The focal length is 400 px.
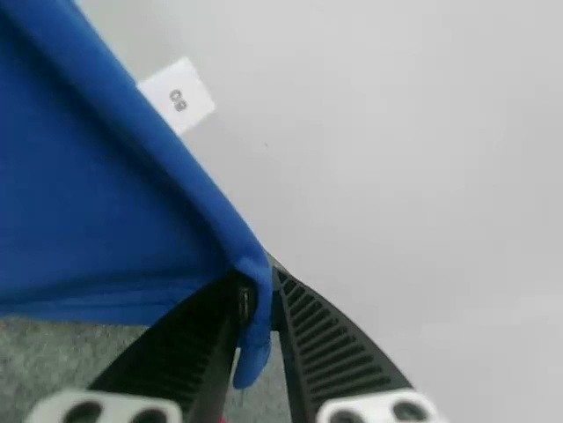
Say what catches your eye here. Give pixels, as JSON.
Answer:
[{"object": "small white tag", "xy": [179, 96]}]

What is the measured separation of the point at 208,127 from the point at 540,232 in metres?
0.444

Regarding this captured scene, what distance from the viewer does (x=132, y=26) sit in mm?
468

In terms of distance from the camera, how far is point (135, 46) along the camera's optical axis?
48.2 centimetres

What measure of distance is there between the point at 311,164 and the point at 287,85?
0.355ft

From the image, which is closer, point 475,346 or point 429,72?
point 429,72

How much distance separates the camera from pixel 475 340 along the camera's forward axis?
58.9cm

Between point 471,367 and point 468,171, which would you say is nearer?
point 468,171

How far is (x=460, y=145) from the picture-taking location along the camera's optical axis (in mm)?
457

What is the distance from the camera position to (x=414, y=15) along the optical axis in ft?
1.316

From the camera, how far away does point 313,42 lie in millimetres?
440

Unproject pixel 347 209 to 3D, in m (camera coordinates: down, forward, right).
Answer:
(-0.004, 0.558, 0.082)

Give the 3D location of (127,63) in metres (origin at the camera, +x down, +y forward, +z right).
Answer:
(-0.185, 0.497, -0.203)

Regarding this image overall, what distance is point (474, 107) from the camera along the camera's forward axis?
0.428 metres

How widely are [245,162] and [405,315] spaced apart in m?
0.372

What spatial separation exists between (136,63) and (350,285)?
17.73 inches

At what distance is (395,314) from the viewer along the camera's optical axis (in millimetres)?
674

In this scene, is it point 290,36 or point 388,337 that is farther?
point 388,337
